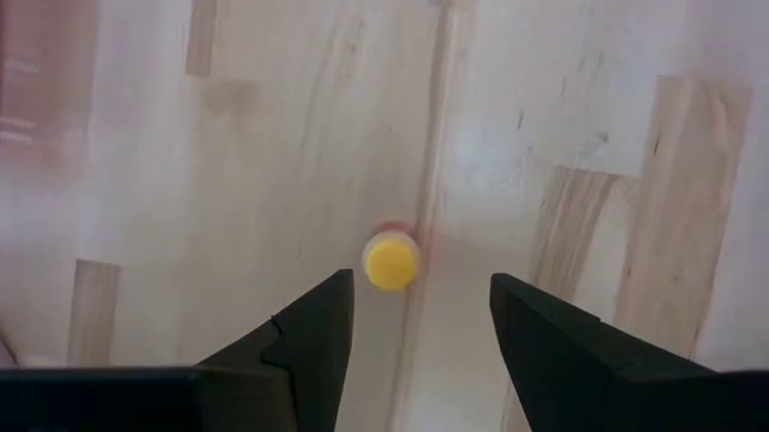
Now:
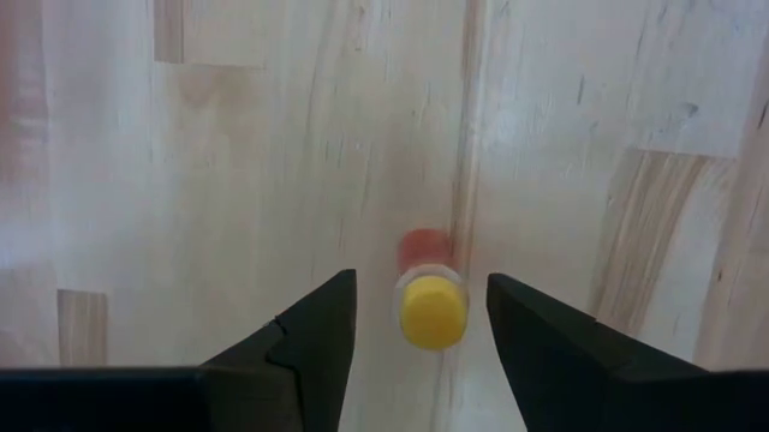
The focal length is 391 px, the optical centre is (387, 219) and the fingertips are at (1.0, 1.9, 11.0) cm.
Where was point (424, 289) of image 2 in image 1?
[385, 245]
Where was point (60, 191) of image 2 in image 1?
[92, 177]
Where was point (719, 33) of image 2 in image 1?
[622, 82]
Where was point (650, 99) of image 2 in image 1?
[573, 128]
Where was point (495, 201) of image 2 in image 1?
[452, 202]
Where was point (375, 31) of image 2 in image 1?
[363, 64]
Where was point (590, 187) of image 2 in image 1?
[528, 195]
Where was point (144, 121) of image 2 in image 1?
[171, 123]
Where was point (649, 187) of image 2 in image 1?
[573, 197]
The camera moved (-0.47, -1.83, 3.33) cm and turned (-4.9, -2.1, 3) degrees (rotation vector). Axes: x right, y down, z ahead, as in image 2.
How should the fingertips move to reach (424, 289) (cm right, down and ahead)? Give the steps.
Same point in image 1: (385, 245)
Lens distortion: small
Corrected for the turn = (385, 245) rotated by (4.9, 2.1, -3) degrees = (400, 211)
Disparity in y = 211 - 289 = -78 px
Pixels from centre = 211 - 219 = -8 px
Depth = (focal length · move down - pixels from centre · move ahead) / disparity = (391 · (-1.83) - (-8) · 3.33) / (-78) = (-715.53 - (-26.64)) / (-78) = -688.89 / (-78) = 8.8 cm
Right of the camera = (x - centre x) · depth / focal length = (424 - 387) · 8.8 / 391 = 0.8 cm
Down from the camera = (y - centre y) · depth / focal length = (289 - 219) · 8.8 / 391 = 1.6 cm
From the fingertips = (right, down, depth) - fingertips = (0.8, 1.6, 8.8) - (1.0, 1.9, 11.0) = (-0.2, -0.3, -2.2) cm
Between the fingers? maybe
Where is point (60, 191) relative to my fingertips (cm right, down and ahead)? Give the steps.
Same point in image 1: (92, 177)
Lens distortion: small
Corrected for the turn = (92, 177) rotated by (4.9, 2.1, -3) degrees = (108, 159)
Disparity in x = 108 - 60 = 48 px
Pixels from centre = 108 - 387 = -279 px
Depth = (focal length · move right - pixels from centre · move ahead) / disparity = (391 · (-0.47) - (-279) · 3.33) / 48 = (-183.77 - (-929.07)) / 48 = 745.3 / 48 = 15.5 cm
Right of the camera ≈ -13.2 cm
Down from the camera ≈ -1.1 cm
From the fingertips = (right, down, depth) - fingertips = (-13.2, -1.1, 15.5) - (1.0, 1.9, 11.0) = (-14.2, -3.0, 4.5) cm
Between the fingers? no
